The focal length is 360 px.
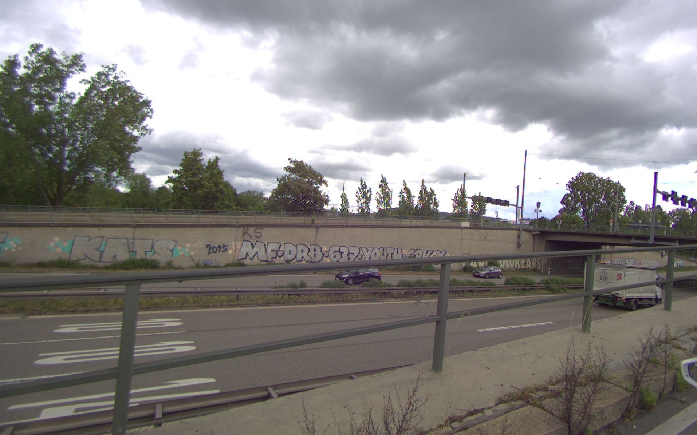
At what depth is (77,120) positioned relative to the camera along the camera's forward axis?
36951 mm

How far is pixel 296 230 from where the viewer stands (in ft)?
118

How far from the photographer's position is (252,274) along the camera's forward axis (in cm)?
2946

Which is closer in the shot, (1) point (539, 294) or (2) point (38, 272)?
(2) point (38, 272)

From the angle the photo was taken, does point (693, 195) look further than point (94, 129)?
Yes

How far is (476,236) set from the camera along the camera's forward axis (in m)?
50.5

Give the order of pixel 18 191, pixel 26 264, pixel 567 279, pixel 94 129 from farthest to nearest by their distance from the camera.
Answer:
pixel 94 129 > pixel 18 191 > pixel 567 279 > pixel 26 264

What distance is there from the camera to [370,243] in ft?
134

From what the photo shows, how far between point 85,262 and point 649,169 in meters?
62.1

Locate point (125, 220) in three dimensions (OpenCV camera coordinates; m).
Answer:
(-17.64, 0.20, 28.46)

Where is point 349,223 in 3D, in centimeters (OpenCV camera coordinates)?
(15, 65, 3923)

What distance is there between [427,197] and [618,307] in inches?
1505

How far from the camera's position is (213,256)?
31872 millimetres

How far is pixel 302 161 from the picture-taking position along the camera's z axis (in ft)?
157

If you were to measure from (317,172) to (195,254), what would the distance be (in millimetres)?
21344

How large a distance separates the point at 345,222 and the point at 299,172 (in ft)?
36.4

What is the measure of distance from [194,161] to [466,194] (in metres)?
54.5

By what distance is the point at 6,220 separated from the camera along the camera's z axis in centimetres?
2495

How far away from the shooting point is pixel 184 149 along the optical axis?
131 feet

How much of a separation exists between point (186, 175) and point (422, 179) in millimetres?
43697

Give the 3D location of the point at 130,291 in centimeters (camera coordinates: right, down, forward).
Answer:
(-988, 323, 1630)

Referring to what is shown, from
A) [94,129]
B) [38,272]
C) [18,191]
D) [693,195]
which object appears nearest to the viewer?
[38,272]

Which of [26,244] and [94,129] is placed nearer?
[26,244]
